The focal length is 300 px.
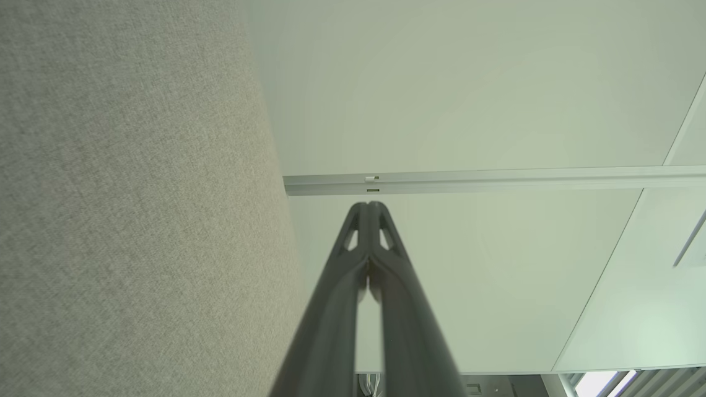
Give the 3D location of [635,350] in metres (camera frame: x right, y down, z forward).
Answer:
(1.063, 0.573, 1.067)

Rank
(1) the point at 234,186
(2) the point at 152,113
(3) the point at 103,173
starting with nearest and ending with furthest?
(3) the point at 103,173
(2) the point at 152,113
(1) the point at 234,186

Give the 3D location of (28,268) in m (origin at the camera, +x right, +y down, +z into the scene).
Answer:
(-0.127, 0.028, 0.114)

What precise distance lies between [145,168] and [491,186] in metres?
0.705

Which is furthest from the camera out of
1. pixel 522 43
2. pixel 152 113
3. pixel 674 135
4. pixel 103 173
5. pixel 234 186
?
pixel 674 135

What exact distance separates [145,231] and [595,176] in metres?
0.859

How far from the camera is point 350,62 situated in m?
0.581

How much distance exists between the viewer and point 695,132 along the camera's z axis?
0.601 m

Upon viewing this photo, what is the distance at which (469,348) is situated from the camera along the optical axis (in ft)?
3.632

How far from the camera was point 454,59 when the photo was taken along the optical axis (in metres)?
0.564

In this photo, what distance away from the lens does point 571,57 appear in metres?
0.540

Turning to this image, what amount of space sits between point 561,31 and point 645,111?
0.269 metres

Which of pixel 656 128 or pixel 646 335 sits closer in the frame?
pixel 656 128

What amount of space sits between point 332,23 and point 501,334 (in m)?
1.112

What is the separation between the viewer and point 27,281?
113 millimetres

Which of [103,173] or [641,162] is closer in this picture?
[103,173]

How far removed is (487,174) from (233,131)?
1.964ft

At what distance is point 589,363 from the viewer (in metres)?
1.126

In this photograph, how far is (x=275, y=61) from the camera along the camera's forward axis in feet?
1.935

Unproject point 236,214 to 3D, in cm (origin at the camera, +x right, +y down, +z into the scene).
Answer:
(-10.8, 1.5, 28.1)

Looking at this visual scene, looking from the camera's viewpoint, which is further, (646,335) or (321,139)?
(646,335)

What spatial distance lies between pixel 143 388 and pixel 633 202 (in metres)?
1.008

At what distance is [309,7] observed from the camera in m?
0.533
